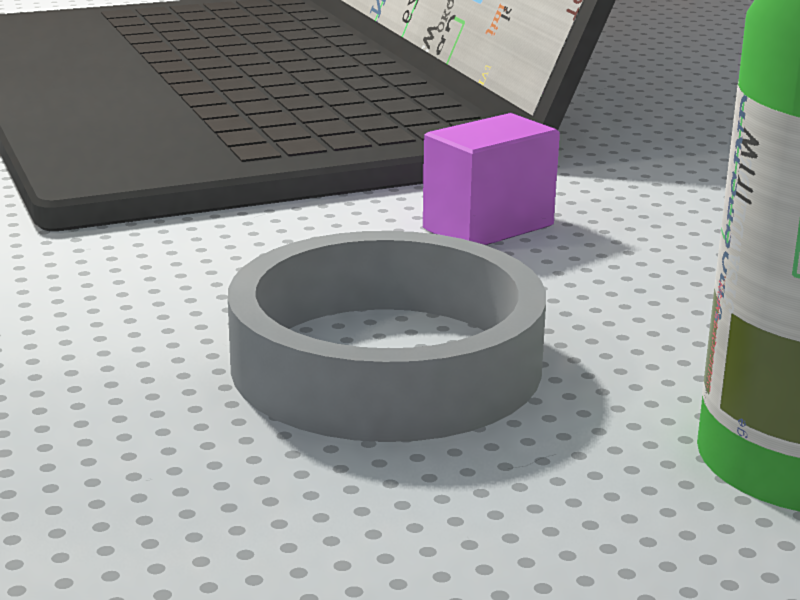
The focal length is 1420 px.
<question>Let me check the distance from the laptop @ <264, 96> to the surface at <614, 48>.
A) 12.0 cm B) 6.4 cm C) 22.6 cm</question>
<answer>C</answer>
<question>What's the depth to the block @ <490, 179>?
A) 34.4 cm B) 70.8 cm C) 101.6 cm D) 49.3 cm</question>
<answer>D</answer>
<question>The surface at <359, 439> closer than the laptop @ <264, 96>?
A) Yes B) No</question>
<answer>A</answer>
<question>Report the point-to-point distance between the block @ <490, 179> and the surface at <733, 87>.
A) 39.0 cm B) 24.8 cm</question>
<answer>B</answer>
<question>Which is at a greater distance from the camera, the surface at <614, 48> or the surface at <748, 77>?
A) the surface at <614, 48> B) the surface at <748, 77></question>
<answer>A</answer>
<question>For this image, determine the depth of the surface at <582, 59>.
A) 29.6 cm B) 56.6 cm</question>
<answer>B</answer>
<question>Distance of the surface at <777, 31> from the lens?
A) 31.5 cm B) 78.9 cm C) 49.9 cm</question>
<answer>A</answer>
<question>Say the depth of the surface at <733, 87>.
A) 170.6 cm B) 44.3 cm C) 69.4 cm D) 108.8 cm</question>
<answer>C</answer>
